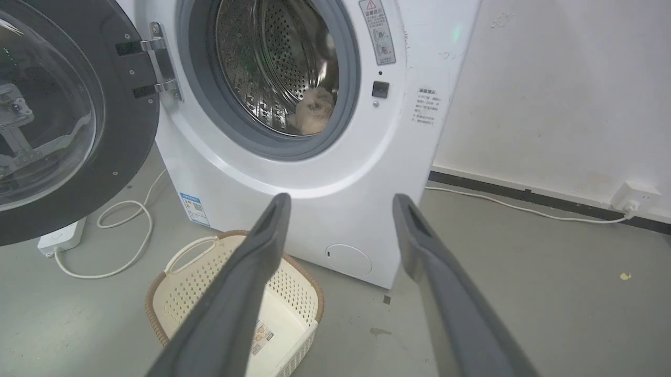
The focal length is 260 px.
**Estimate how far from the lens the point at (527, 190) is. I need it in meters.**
Maybe 0.881 m.

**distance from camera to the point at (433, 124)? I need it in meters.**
Maybe 0.352 m.

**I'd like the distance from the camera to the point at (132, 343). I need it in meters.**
Roughly 0.525 m.

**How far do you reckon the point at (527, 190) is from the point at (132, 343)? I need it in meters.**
~1.199 m

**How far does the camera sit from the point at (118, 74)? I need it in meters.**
0.416 m or so.

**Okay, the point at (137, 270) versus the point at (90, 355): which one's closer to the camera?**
The point at (90, 355) is in front.

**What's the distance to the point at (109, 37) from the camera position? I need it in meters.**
That's 0.387 m.

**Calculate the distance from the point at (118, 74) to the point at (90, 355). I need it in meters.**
Roughly 0.564 m in a straight line.

